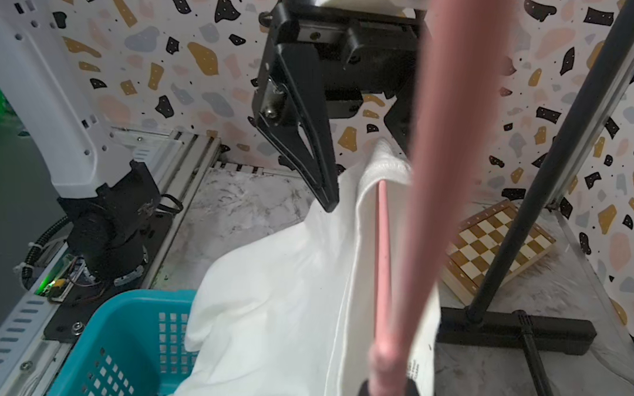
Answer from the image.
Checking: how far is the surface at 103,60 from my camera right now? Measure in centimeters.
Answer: 76.0 centimeters, roughly.
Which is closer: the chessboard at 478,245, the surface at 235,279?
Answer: The surface at 235,279 sits closer.
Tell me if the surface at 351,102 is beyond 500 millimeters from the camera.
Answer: No
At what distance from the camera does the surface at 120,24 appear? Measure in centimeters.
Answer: 71.4 centimeters, roughly.
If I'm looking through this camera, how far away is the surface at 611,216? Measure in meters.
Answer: Looks like 0.652 meters.
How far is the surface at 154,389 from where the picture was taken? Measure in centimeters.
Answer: 47.7 centimeters.
